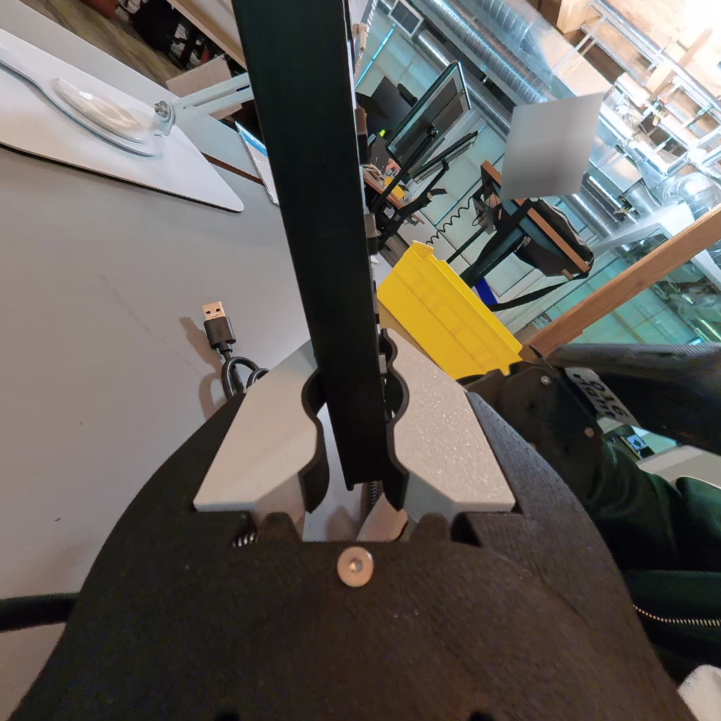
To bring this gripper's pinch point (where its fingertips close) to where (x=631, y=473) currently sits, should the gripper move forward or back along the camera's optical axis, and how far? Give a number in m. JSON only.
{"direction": "forward", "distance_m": 0.133}

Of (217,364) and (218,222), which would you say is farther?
(218,222)

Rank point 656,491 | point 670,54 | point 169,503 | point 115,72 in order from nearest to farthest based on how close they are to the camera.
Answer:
point 169,503, point 656,491, point 115,72, point 670,54

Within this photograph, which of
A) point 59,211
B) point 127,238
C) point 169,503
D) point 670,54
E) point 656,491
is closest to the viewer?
point 169,503

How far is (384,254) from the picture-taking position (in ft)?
16.13

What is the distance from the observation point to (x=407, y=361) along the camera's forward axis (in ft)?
0.36

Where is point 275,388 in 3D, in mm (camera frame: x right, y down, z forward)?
(-27, 9, 95)

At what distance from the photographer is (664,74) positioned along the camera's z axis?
9.567ft

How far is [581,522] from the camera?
6.1 cm

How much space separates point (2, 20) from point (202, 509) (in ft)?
1.54

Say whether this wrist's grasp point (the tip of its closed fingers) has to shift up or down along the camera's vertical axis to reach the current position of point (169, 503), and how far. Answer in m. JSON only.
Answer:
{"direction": "down", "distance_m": 0.044}

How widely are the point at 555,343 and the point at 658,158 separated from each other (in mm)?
2661

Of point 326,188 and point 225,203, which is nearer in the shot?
point 326,188

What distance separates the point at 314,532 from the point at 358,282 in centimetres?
13.8

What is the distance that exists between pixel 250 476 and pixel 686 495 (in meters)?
0.43

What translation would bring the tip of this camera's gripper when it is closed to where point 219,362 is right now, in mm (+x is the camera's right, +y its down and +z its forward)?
(-87, 16, 35)

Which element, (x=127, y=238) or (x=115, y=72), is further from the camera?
(x=115, y=72)

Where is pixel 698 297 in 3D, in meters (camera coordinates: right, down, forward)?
(4.951, -0.916, 4.429)

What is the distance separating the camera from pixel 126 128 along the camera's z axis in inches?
10.33

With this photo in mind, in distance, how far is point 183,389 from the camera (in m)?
0.16

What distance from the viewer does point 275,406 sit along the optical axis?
88mm

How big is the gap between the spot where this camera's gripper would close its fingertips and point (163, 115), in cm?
35.4

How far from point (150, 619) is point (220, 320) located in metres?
0.17

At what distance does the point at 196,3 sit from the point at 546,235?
1.76 meters

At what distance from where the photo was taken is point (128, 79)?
0.37 m

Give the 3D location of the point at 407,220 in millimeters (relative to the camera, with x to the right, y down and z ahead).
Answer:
(746, -2215, 4790)

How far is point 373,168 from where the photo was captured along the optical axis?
3.48 m
